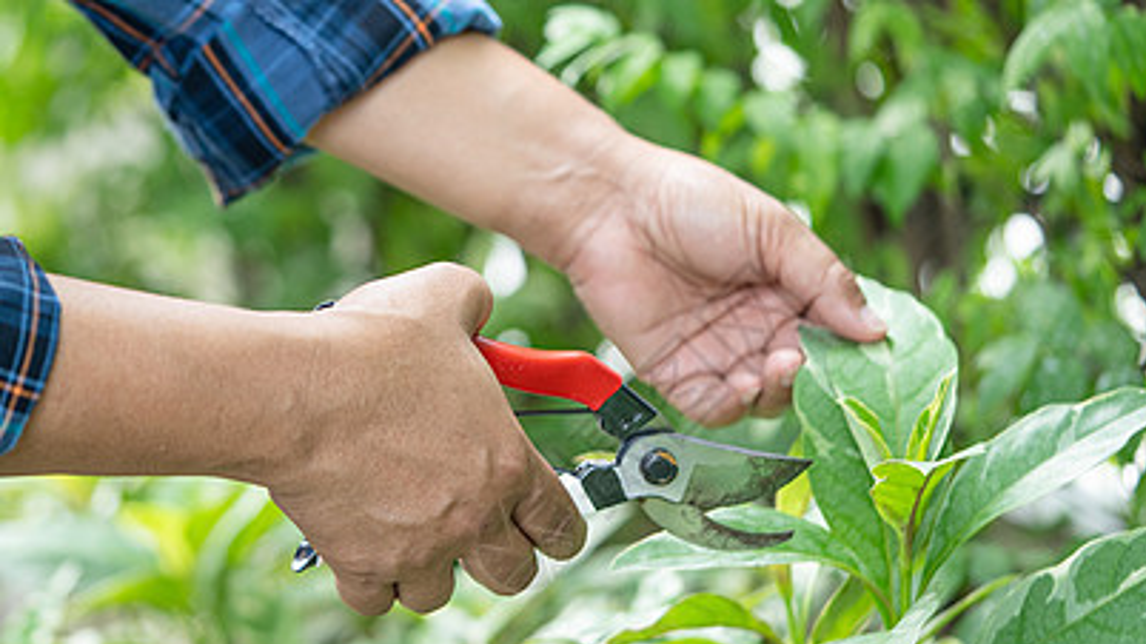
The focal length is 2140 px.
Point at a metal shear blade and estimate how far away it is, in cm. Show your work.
Pixel: (702, 485)
Edge pixels: (617, 468), (791, 534)
Apparent size = √((791 − 617)² + (534 − 468)²) = 186 px
True size ≈ 7.1 cm
Depth = focal length × true size ÷ apparent size = 2140 × 7.1 ÷ 186 = 81.7 cm
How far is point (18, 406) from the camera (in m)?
0.72
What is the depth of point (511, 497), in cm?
78.5
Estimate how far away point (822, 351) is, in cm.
83.1
